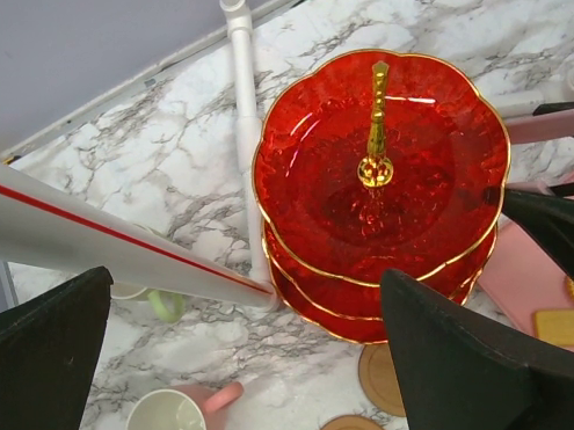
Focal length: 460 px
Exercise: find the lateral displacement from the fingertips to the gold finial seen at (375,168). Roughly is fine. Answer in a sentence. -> The side offset from the fingertips to the gold finial seen at (375,168) works out to 3 inches to the right.
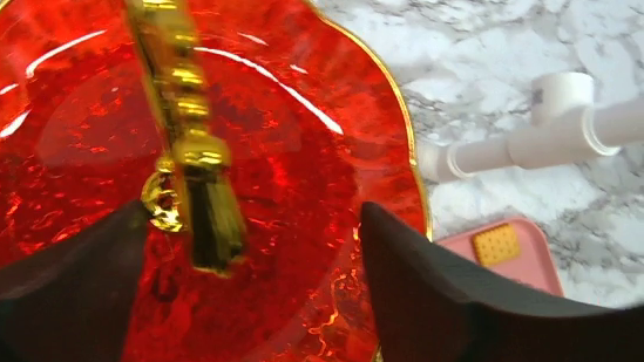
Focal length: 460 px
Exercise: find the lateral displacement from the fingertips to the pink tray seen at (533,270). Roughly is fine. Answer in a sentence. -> The side offset from the fingertips to the pink tray seen at (533,270) works out to 10 inches to the right.
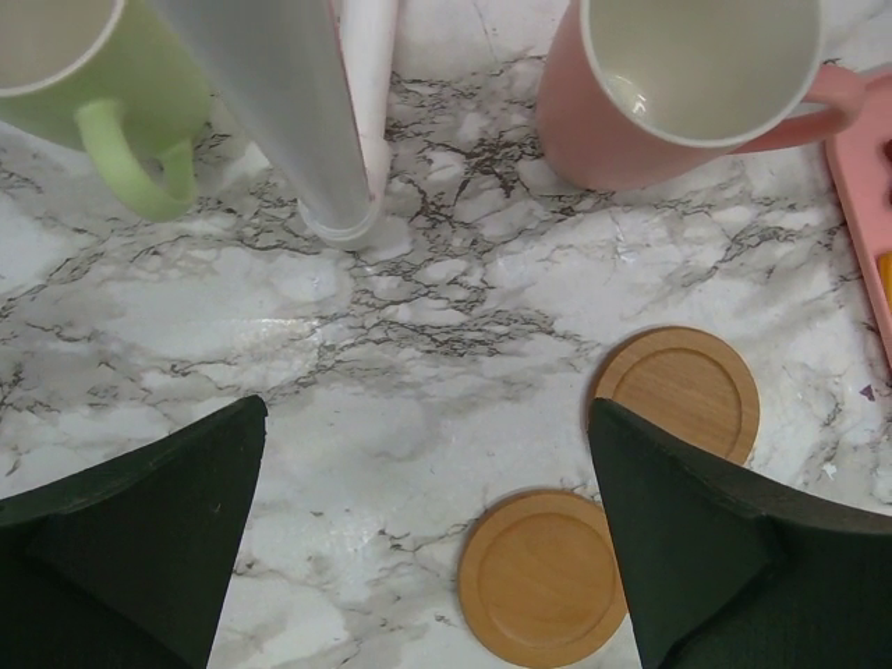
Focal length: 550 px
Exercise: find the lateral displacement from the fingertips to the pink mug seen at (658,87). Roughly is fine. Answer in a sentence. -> The side offset from the fingertips to the pink mug seen at (658,87) works out to 4 inches to the right.
